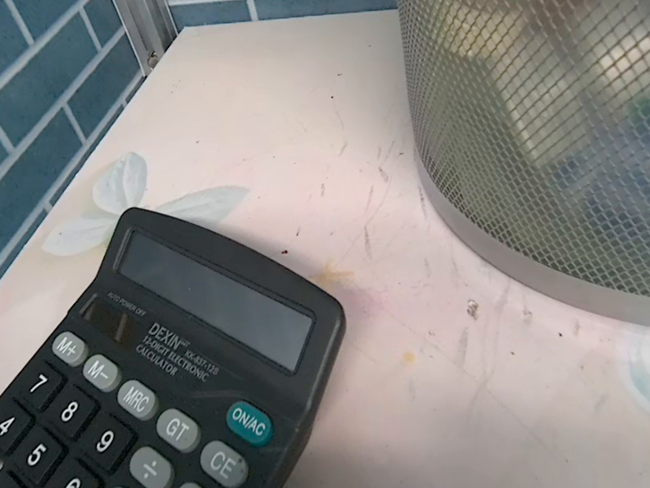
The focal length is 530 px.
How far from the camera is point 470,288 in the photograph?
0.23 m

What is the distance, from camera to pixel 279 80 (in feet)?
1.22

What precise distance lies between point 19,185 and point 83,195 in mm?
81

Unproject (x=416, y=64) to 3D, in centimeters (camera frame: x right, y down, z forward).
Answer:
(3.6, -6.7, 21.1)

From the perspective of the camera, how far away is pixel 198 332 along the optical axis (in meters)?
0.20

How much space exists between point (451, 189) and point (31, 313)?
216 millimetres

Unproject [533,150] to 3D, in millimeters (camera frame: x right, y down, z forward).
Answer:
(68, -28, 176)

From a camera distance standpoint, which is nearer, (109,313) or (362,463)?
(362,463)

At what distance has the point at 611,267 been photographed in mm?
192

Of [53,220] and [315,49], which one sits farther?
[315,49]

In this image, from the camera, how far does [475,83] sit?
179 mm

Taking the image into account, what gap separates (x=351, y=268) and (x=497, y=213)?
71 mm

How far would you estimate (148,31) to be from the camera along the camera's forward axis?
18.70 inches

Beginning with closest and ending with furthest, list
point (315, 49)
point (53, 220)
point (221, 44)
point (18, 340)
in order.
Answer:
point (18, 340)
point (53, 220)
point (315, 49)
point (221, 44)

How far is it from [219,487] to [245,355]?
41mm

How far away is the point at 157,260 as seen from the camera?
222mm

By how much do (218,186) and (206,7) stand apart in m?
0.25

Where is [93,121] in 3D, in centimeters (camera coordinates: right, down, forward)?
(-19.9, -9.7, 43.8)

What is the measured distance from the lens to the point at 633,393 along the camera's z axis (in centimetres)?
19.2

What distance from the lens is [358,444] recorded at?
0.20 meters

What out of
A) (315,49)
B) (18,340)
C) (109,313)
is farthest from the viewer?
(315,49)

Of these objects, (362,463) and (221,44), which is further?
(221,44)
